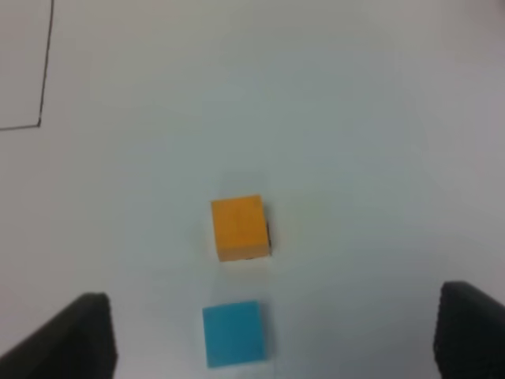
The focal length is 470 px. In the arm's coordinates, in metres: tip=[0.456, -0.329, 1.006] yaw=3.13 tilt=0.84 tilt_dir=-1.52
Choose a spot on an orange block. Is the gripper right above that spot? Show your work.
Orange block: at (241, 232)
Where the gripper would land: below the image
Error right in the image ≈ -0.027 m
Error up in the image ≈ 0.105 m
Image right, in the arm's axes = (cos(yaw), sin(yaw)) = (cos(3.13), sin(3.13)) = (-1.000, 0.012)
Image up, in the arm's axes = (-sin(yaw), cos(yaw)) = (-0.012, -1.000)
Move = error right × image right + error up × image up = -0.027 × (-1.000, 0.012) + 0.105 × (-0.012, -1.000) = (0.026, -0.105) m
Target = tip + move = (0.456, -0.329) + (0.026, -0.105) = (0.482, -0.434) m
Length of the move = √(0.026² + (-0.105)²) = 0.108 m
Lined up (within 0.02 m)? 0.108 ≥ 0.02, so no
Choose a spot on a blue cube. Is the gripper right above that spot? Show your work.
Blue cube: at (232, 325)
Where the gripper would land: below the image
Error right in the image ≈ -0.033 m
Error up in the image ≈ 0.037 m
Image right, in the arm's axes = (cos(yaw), sin(yaw)) = (cos(3.13), sin(3.13)) = (-1.000, 0.012)
Image up, in the arm's axes = (-sin(yaw), cos(yaw)) = (-0.012, -1.000)
Move = error right × image right + error up × image up = -0.033 × (-1.000, 0.012) + 0.037 × (-0.012, -1.000) = (0.033, -0.037) m
Target = tip + move = (0.456, -0.329) + (0.033, -0.037) = (0.489, -0.366) m
Length of the move = √(0.033² + (-0.037)²) = 0.050 m
Lined up (within 0.02 m)? 0.050 ≥ 0.02, so no
